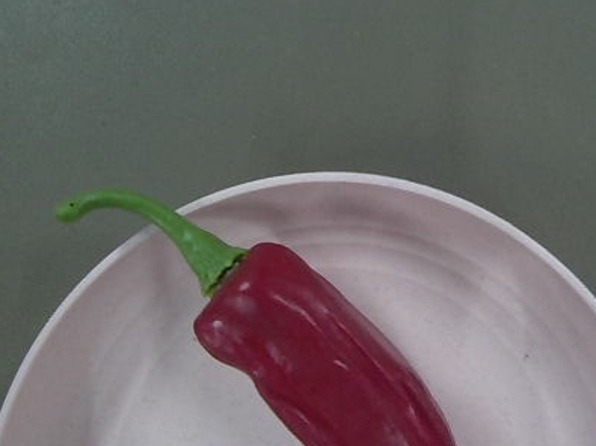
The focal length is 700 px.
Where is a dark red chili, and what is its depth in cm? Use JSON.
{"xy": [350, 416], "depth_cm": 18.7}
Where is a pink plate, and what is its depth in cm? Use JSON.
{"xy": [560, 431], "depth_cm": 21.6}
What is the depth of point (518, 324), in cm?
22.0
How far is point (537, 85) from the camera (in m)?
0.24
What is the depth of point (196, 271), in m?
0.20
